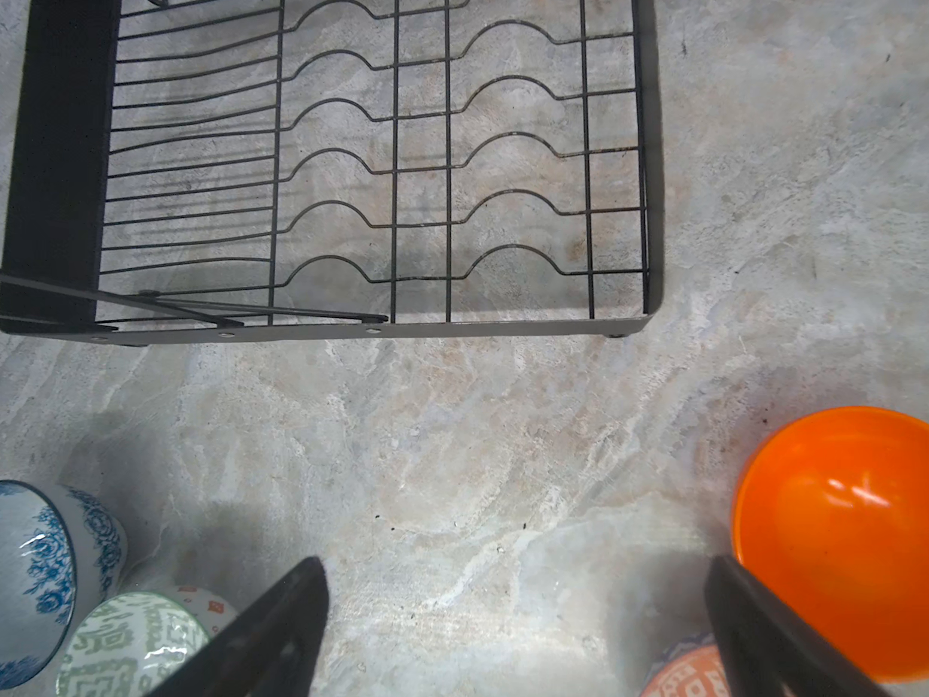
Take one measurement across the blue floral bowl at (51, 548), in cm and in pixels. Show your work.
True span ≈ 11.2 cm
Opposite edges: (49, 485), (49, 661)
Span in pixels = 661 − 485 = 176 px
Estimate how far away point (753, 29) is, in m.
0.264
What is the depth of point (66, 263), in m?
0.286
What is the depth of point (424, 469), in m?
0.275
